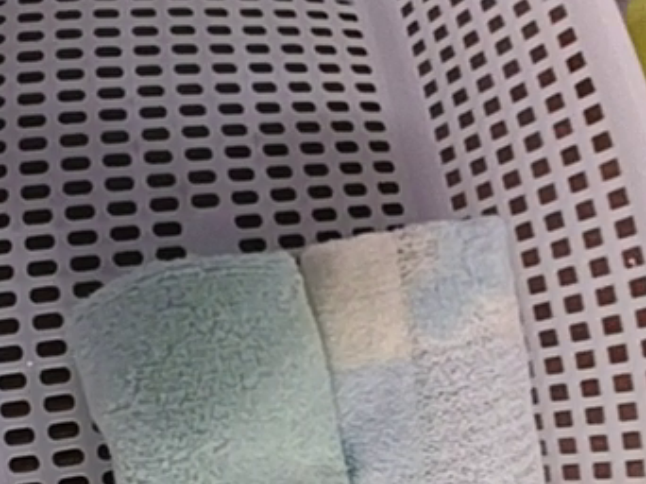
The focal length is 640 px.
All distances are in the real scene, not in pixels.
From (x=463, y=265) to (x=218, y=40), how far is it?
14.0 centimetres

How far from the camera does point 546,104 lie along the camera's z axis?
22.2 cm

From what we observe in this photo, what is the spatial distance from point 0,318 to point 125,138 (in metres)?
0.081

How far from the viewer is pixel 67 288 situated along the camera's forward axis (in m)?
0.207

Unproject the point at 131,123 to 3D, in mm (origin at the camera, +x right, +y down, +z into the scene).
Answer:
(-72, -45, 231)

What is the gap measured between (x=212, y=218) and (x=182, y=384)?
0.091 m

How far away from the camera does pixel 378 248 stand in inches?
7.43

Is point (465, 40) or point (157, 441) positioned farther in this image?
point (465, 40)

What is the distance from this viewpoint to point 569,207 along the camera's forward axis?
21.6 centimetres

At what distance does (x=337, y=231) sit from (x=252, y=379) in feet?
0.331

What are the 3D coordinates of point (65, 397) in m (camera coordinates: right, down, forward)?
(-0.088, 0.053, 0.200)

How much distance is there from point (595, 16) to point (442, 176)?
9.2 cm

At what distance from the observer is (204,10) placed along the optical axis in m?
0.257

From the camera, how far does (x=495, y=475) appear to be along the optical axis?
188 millimetres

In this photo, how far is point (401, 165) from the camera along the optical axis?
0.270m

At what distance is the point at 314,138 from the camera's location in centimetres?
25.7

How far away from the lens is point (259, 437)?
0.158 m

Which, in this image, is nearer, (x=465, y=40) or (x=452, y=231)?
(x=452, y=231)

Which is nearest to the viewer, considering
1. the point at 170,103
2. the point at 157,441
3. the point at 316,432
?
the point at 157,441

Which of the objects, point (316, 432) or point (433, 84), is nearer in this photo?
point (316, 432)

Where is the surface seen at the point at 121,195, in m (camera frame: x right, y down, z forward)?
(-0.073, -0.017, 0.223)

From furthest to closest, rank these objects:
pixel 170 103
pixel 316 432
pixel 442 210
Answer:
1. pixel 442 210
2. pixel 170 103
3. pixel 316 432

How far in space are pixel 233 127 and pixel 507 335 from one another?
13.1 centimetres
